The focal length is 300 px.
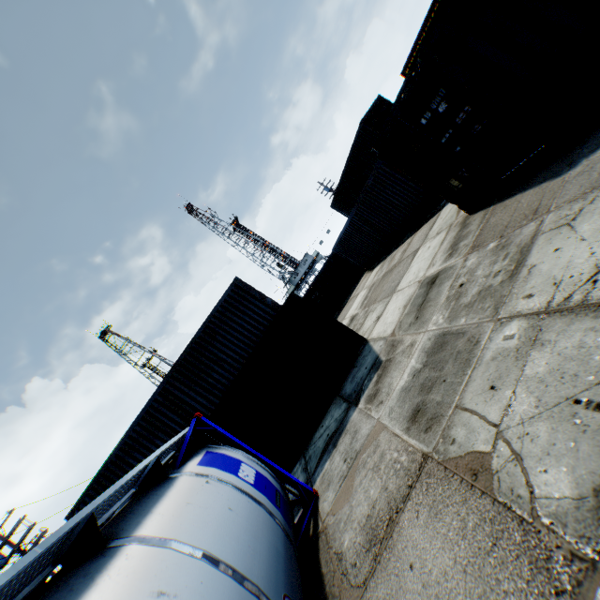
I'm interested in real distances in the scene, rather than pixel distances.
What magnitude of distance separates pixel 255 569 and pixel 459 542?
2.04 metres

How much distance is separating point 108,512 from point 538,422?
4.78 m

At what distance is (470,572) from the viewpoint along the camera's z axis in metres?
2.42

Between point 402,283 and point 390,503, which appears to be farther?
point 402,283

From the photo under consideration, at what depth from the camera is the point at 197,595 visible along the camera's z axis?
2430 millimetres

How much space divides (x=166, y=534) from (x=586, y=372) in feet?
13.6

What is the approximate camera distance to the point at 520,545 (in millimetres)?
2199

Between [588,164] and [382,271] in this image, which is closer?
[588,164]

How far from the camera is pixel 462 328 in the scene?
4.75m

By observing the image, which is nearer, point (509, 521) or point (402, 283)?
point (509, 521)

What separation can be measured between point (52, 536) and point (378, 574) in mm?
3203

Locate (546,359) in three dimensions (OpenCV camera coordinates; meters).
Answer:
(2.42, 0.58, 2.95)

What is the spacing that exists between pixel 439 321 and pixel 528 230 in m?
2.02

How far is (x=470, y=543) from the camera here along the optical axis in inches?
101

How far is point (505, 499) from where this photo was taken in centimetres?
250

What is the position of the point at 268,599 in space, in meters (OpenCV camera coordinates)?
(-0.30, 2.89, 2.89)

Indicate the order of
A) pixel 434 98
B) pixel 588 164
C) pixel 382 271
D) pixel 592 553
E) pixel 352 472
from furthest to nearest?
1. pixel 382 271
2. pixel 434 98
3. pixel 352 472
4. pixel 588 164
5. pixel 592 553

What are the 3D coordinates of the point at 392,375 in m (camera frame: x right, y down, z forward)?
(1.92, 1.57, 6.24)

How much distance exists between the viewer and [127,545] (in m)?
2.78

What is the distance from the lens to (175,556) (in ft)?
8.98

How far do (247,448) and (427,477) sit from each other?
3837mm

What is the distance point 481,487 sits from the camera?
278 centimetres

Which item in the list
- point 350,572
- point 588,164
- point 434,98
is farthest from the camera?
point 434,98
